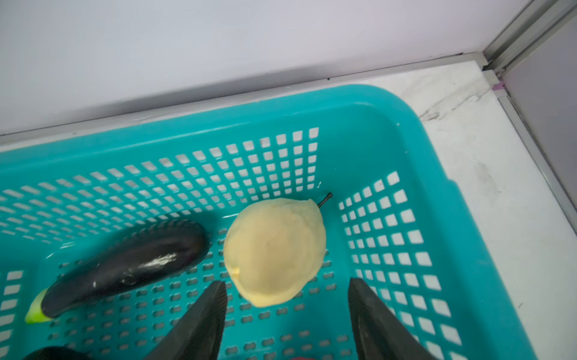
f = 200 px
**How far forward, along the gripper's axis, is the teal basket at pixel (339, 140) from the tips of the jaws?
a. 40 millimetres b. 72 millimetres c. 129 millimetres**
b

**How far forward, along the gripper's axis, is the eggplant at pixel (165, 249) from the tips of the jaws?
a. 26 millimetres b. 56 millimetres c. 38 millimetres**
b

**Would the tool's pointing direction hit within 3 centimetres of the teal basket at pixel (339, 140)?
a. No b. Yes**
a

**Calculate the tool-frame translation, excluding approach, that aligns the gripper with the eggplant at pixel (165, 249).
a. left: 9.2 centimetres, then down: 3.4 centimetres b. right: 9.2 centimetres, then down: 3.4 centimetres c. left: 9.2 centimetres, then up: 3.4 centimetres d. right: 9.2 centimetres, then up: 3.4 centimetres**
a

